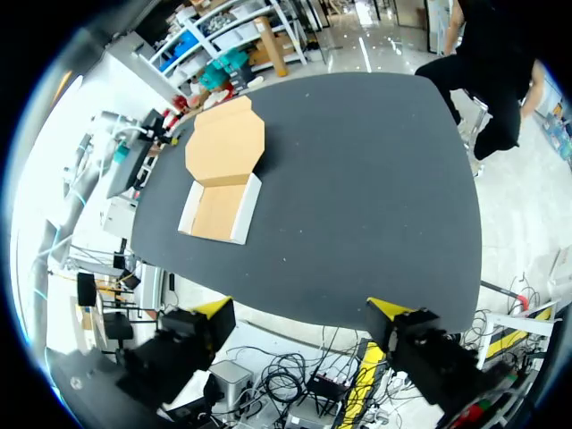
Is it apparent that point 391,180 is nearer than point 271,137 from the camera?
Yes

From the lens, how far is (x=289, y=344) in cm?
90.3

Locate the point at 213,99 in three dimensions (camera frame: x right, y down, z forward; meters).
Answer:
(-1.240, -1.872, 2.013)

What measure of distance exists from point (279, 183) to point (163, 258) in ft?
1.424

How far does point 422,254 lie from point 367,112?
34.2cm

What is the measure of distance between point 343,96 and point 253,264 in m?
0.483

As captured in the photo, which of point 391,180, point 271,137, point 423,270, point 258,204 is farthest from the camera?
point 271,137

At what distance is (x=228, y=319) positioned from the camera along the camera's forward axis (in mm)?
92

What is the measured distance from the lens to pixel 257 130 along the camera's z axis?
0.332 m

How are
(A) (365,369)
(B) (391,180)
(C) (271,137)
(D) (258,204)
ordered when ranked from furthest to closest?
(A) (365,369), (C) (271,137), (D) (258,204), (B) (391,180)

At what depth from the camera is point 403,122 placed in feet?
1.073

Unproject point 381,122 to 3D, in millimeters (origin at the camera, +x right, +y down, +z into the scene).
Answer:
(186, -241, 345)

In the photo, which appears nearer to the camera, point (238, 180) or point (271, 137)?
point (238, 180)

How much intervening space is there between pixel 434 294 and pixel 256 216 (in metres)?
0.365

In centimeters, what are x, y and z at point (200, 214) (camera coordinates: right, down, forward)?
(-25.9, -4.0, 44.3)

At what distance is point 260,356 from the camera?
3.030 ft

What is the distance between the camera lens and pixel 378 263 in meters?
0.277

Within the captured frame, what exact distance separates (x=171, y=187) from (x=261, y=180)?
0.417 m

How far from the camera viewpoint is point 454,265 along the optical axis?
0.749 ft

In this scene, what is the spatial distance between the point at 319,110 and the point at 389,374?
1.260 metres

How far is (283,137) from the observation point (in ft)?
1.385

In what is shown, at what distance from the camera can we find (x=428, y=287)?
0.779 ft

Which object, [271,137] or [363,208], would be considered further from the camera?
[271,137]
